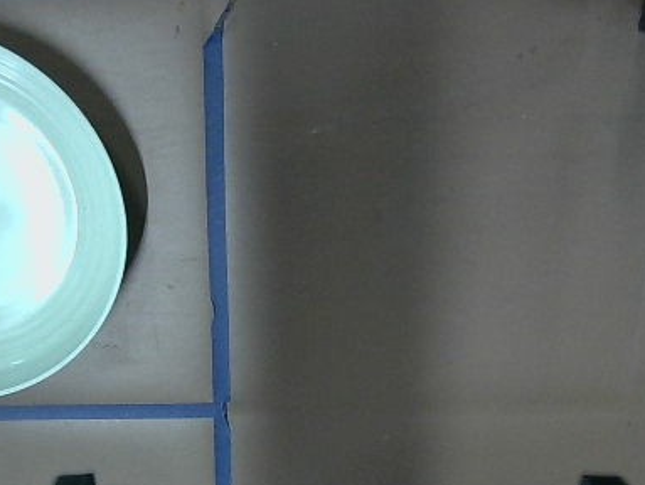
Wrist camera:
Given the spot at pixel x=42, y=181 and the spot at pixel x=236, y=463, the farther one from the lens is the spot at pixel x=236, y=463.
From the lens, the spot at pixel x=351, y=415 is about 469 millimetres away.
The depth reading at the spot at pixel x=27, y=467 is 466 millimetres.
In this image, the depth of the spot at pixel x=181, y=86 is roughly 396 millimetres.
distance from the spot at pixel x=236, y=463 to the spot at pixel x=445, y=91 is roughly 250 millimetres
